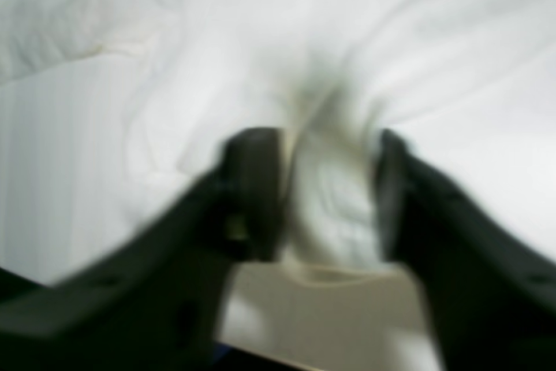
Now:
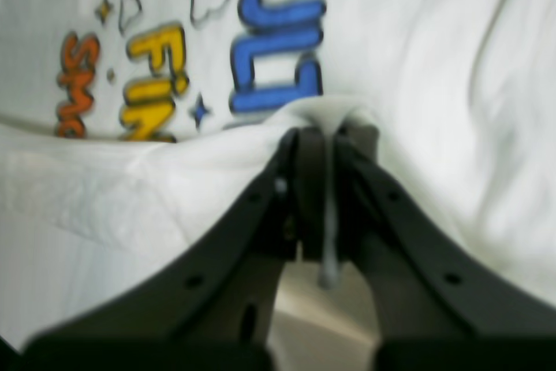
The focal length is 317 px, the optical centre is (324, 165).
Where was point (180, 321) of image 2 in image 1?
on the gripper
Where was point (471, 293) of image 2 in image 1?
on the gripper
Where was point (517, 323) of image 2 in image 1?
on the gripper
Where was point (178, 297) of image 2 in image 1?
on the gripper
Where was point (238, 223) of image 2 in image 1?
on the gripper
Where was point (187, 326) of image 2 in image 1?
on the gripper
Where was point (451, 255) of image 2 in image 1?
on the gripper
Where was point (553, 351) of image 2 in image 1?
on the gripper
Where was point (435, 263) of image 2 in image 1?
on the gripper
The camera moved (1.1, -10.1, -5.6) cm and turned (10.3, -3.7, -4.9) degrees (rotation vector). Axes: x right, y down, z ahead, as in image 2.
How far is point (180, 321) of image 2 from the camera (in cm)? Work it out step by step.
In image 1: it moves with the camera, so can't triangulate
Depth by eye ≈ 4.9 cm
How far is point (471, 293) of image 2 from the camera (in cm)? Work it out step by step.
In image 1: it moves with the camera, so can't triangulate
Depth by eye ≈ 5.4 cm
